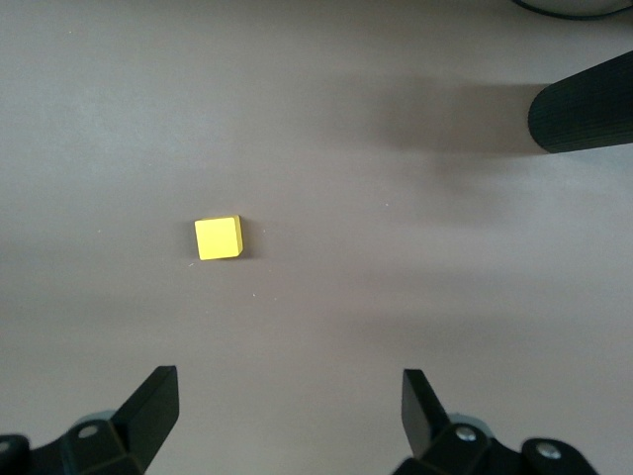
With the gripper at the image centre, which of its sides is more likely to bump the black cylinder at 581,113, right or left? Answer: right
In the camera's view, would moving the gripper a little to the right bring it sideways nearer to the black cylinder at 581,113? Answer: yes
